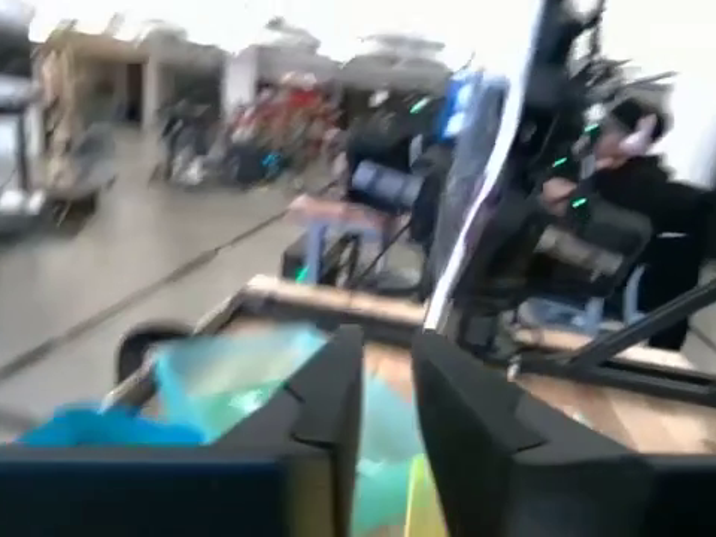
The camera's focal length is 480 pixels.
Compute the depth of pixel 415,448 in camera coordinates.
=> 0.451m
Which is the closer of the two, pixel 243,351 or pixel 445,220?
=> pixel 445,220
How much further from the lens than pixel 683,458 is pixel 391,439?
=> 0.440m
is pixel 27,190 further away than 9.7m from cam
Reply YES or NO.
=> NO
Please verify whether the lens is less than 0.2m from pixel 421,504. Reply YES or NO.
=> NO
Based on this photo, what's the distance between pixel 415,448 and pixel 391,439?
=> 0.032m
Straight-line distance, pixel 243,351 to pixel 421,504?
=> 0.265m
